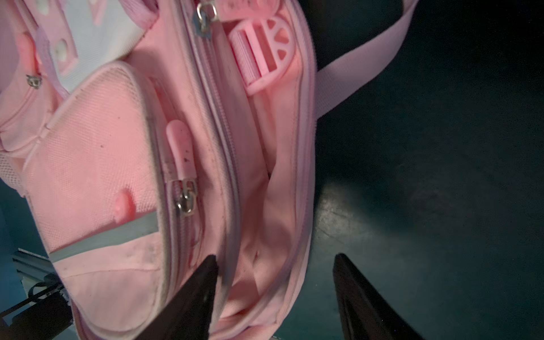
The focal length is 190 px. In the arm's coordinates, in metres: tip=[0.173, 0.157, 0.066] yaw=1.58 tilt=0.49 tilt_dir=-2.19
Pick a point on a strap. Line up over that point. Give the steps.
Strap: at (342, 77)
Going straight down, the gripper lands at: (282, 254)
Error right in the picture ≈ 0.023 m
Error up in the picture ≈ 0.094 m
Picture right, in the arm's axes = (cos(yaw), sin(yaw)) = (cos(1.58), sin(1.58)) = (-0.009, 1.000)
Picture up, in the arm's axes = (-sin(yaw), cos(yaw)) = (-1.000, -0.009)
Move = error right * picture right + error up * picture up = 0.023 * (-0.009, 1.000) + 0.094 * (-1.000, -0.009) = (-0.094, 0.022) m
Goal = tip + move = (0.173, 0.157) + (-0.094, 0.022) = (0.079, 0.179) m
Distance to move = sqrt((-0.094)^2 + 0.022^2) = 0.097 m
Lined up before the move (within 0.02 m)? 0.097 >= 0.02, so no
